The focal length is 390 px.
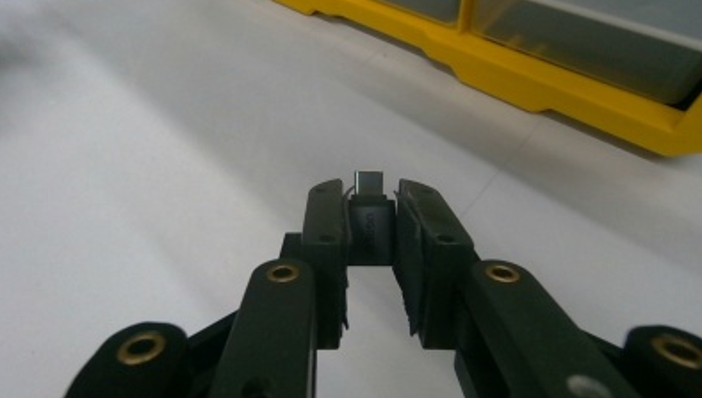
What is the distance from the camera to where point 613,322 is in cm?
16.2

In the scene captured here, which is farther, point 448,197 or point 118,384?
point 448,197

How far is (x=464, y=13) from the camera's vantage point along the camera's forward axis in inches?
8.88

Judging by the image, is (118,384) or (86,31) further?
(86,31)

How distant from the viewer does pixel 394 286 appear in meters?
0.179

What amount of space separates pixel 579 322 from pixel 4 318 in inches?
10.61

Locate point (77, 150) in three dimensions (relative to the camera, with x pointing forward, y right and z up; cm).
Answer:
(24.9, -18.1, 3.2)

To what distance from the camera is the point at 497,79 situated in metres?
0.227

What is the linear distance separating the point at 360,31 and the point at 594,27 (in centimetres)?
15.9

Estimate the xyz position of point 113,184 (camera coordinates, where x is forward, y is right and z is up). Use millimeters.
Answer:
(230, -145, 9)

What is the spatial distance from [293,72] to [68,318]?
0.653 ft

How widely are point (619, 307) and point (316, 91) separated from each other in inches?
8.01

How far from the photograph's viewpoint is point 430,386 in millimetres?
154

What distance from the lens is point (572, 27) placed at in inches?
7.64

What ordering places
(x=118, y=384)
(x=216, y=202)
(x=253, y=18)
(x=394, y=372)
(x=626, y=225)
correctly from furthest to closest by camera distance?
(x=253, y=18), (x=216, y=202), (x=626, y=225), (x=394, y=372), (x=118, y=384)

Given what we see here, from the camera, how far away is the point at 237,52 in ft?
0.966

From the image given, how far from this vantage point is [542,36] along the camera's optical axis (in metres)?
0.207

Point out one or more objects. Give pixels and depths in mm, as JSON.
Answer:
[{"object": "metal plug", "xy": [369, 220], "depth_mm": 106}]
